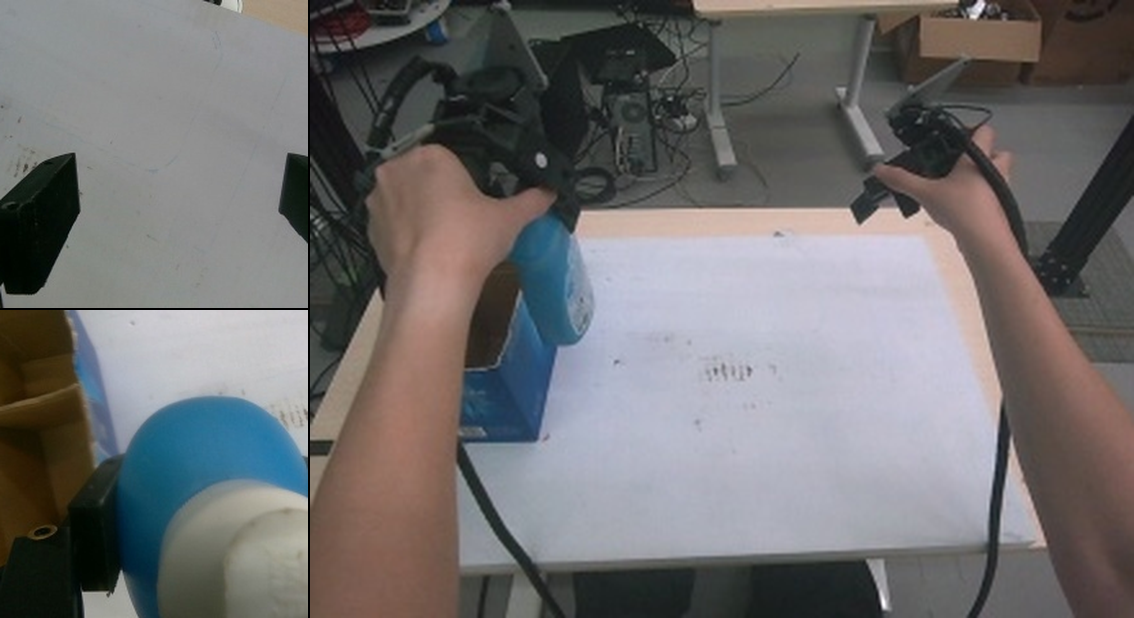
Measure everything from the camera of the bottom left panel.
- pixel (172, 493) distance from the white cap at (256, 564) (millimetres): 30
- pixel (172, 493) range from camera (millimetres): 77
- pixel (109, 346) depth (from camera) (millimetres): 401
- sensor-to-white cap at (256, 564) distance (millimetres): 52
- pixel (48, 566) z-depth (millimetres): 65
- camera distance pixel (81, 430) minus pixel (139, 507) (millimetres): 319
